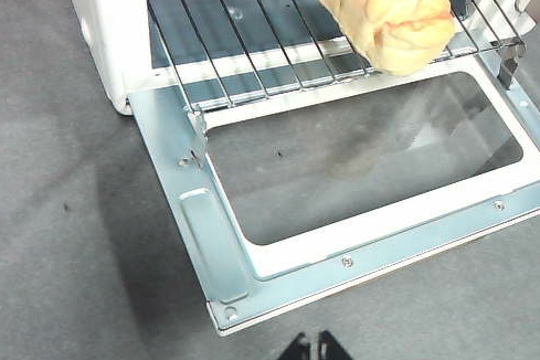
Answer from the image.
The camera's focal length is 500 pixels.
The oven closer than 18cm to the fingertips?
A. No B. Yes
A
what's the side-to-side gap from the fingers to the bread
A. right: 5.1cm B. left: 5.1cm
A
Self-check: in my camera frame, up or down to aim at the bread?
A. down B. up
B
